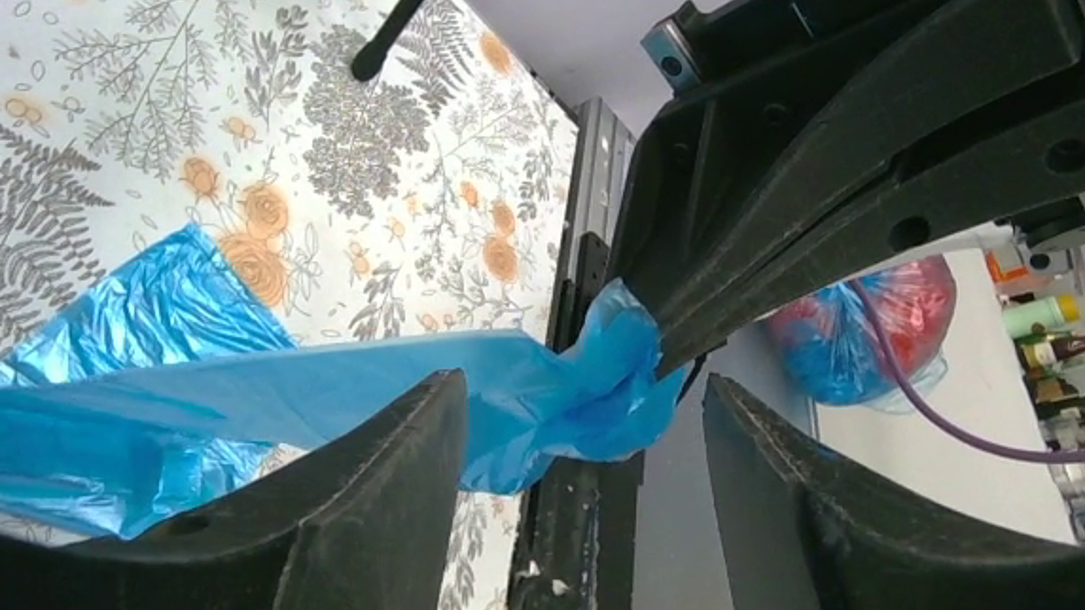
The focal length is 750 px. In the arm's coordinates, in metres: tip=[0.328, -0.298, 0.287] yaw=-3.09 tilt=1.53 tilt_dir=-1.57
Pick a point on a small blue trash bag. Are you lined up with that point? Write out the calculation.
Small blue trash bag: at (120, 451)
Going straight down, the gripper lands at: (42, 592)
Error right in the picture ≈ 0.006 m
Error up in the picture ≈ 0.060 m
Picture right, in the arm's axes = (cos(yaw), sin(yaw)) = (cos(-3.09), sin(-3.09)) = (-0.999, -0.052)
Picture up, in the arm's axes = (-sin(yaw), cos(yaw)) = (0.052, -0.999)
Move = error right · picture right + error up · picture up = 0.006 · (-0.999, -0.052) + 0.060 · (0.052, -0.999) = (-0.003, -0.060) m
Goal = tip + move = (0.328, -0.298) + (-0.003, -0.060) = (0.325, -0.358) m
Length of the move = √((-0.003)² + (-0.060)²) = 0.060 m
Lined up (within 0.02 m)? 0.060 ≥ 0.02, so no
